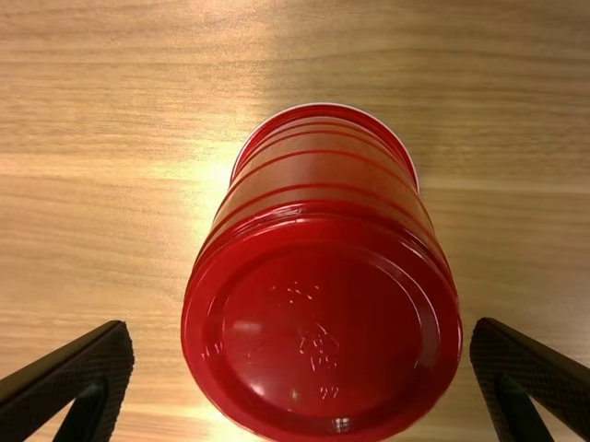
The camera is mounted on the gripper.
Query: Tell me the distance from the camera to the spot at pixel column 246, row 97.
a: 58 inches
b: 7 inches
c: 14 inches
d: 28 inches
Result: b: 7 inches
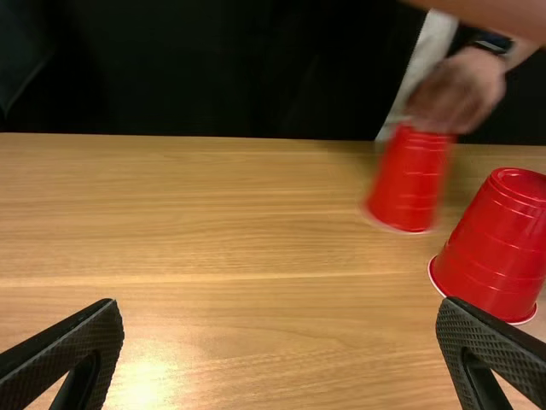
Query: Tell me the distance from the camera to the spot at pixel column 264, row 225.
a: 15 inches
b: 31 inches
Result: a: 15 inches
